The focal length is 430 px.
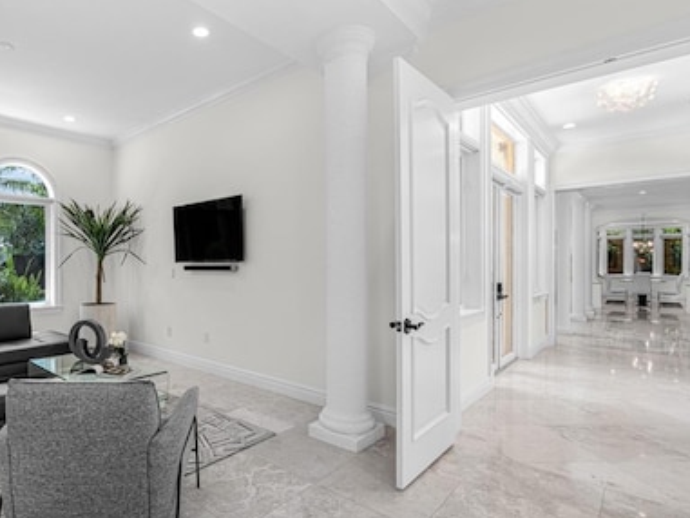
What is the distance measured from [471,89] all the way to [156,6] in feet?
7.42

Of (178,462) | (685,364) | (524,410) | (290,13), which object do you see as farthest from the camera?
(685,364)

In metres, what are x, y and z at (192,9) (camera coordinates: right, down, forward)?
(-1.14, -1.81, 3.05)

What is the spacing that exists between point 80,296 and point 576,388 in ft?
19.6

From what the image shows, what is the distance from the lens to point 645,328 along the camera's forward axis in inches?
359

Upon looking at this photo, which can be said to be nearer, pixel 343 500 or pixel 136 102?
pixel 343 500

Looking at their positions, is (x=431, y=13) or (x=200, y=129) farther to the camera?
(x=200, y=129)

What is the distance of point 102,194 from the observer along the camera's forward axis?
224 inches

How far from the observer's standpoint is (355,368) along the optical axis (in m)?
3.01

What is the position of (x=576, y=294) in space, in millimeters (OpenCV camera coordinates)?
(4637, 784, 10262)

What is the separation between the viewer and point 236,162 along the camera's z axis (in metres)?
4.36

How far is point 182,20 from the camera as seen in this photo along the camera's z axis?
3.16 meters

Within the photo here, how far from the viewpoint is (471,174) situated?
168 inches

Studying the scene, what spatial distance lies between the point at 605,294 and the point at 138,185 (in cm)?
1425

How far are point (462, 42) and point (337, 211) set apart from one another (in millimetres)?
1399

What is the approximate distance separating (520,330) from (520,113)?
2605mm

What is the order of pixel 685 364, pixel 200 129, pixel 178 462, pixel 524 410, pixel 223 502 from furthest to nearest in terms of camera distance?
pixel 685 364, pixel 200 129, pixel 524 410, pixel 223 502, pixel 178 462

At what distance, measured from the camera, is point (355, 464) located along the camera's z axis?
2.69 m

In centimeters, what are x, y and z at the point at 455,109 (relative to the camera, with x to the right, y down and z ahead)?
(69, -101, 320)

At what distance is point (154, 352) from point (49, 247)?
6.73ft

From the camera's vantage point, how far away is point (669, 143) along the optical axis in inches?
276

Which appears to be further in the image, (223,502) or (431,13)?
(431,13)

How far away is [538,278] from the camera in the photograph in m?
6.71
